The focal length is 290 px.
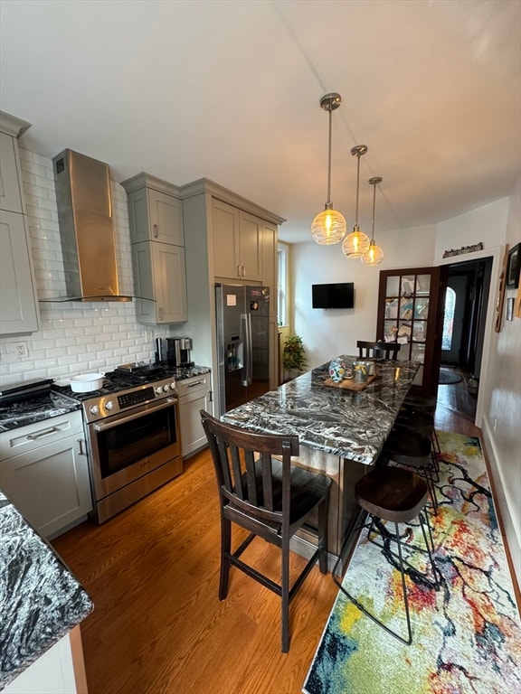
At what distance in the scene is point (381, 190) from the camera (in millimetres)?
3033

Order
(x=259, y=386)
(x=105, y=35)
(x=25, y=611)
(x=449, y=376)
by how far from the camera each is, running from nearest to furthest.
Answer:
1. (x=25, y=611)
2. (x=105, y=35)
3. (x=259, y=386)
4. (x=449, y=376)

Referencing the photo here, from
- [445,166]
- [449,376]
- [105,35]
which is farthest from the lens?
[449,376]

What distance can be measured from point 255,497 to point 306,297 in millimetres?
4732

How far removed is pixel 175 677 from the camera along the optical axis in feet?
4.10

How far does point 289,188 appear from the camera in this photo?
9.57ft

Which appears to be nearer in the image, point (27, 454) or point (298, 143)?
point (27, 454)

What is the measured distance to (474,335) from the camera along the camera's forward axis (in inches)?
255

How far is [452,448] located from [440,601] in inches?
74.1

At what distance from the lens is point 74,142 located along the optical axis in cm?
206

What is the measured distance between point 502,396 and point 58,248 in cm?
409

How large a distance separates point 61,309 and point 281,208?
2.58 metres

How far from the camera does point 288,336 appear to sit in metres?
5.81

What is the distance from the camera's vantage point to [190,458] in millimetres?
2943

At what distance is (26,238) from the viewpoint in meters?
1.96

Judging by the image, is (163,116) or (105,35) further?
(163,116)

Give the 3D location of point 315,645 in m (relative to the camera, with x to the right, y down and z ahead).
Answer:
(0.25, 1.37, 1.34)

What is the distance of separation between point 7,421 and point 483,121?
3485 mm

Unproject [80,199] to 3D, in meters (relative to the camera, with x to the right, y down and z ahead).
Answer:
(-1.39, -1.14, 2.25)

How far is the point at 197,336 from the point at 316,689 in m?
2.53

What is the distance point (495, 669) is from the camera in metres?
1.25

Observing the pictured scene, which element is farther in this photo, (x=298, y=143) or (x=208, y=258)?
(x=208, y=258)

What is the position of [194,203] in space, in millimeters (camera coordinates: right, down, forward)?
(-647, -1394, 2840)
